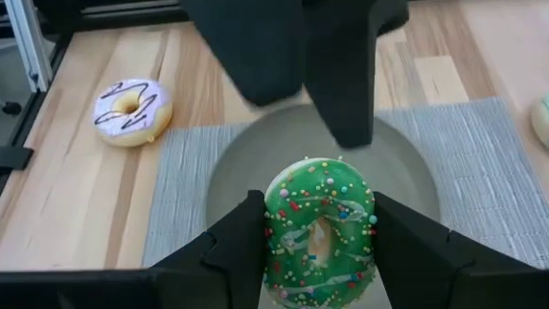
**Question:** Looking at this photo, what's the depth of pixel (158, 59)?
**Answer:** About 40.5 centimeters

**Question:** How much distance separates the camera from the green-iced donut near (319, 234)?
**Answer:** About 9.4 centimeters

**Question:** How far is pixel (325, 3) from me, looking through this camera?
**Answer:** About 13.0 centimeters

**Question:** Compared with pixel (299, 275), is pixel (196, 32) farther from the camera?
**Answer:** Yep

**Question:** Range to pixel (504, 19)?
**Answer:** About 37.4 centimeters

